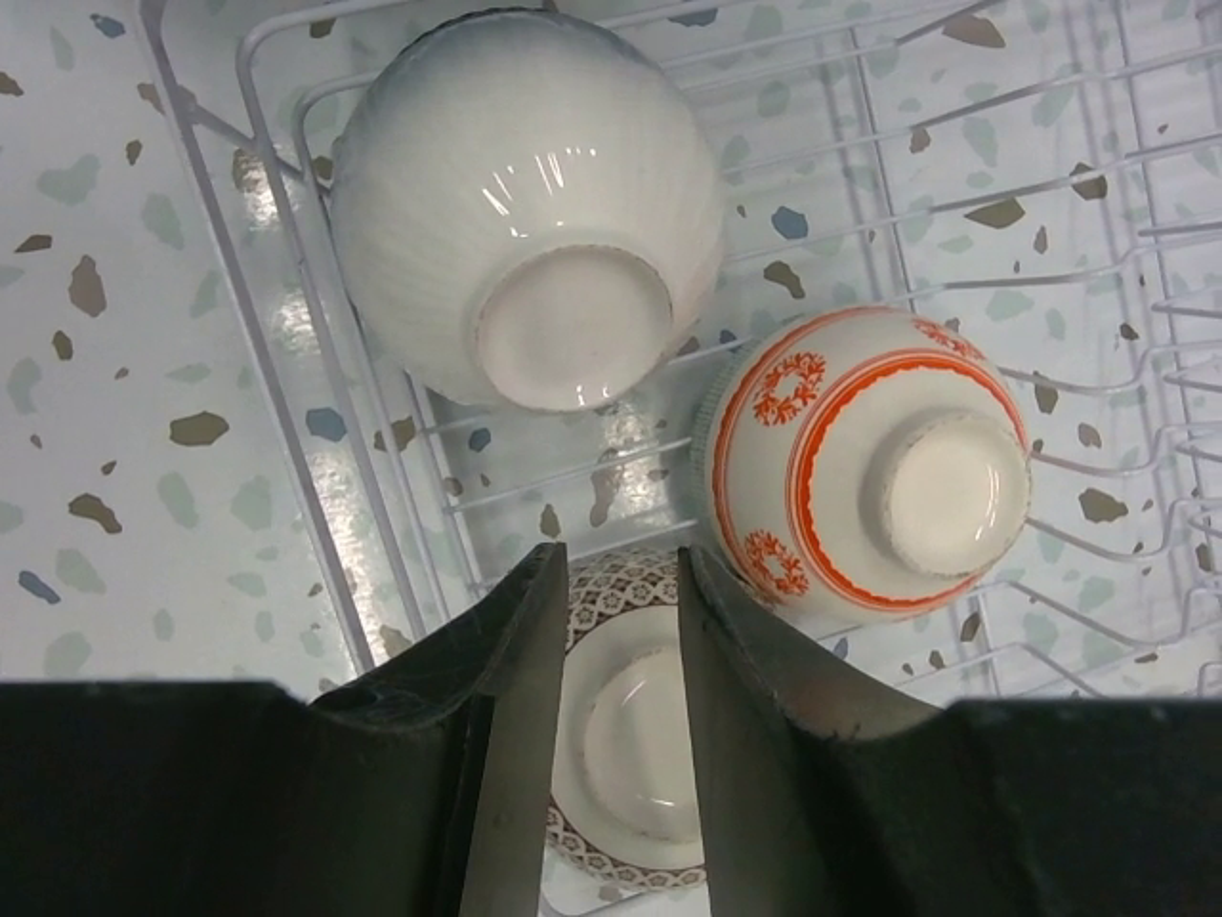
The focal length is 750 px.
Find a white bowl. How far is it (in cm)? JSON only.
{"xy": [527, 199], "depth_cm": 17.7}
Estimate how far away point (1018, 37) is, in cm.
30.9
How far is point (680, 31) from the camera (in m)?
0.29
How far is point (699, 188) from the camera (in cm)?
20.1
